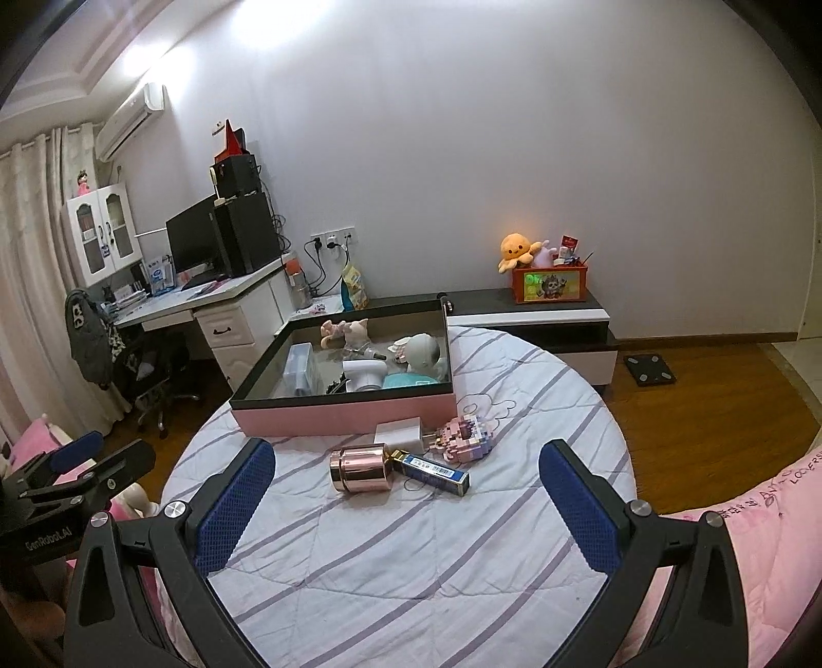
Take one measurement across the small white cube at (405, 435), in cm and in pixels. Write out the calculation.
True size ≈ 5.2 cm
Opposite edges: (374, 435), (423, 435)
Size in the image = 423 − 374 = 49 px
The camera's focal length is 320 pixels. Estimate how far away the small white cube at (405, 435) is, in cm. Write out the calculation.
Distance from the camera = focal length × true size / size in the image = 320 × 5.2 / 49 = 34.0 cm
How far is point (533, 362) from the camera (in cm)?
40.7
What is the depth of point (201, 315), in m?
1.229
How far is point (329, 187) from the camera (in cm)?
137.3
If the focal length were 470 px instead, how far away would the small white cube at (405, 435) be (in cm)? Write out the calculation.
Distance from the camera = focal length × true size / size in the image = 470 × 5.2 / 49 = 49.9 cm
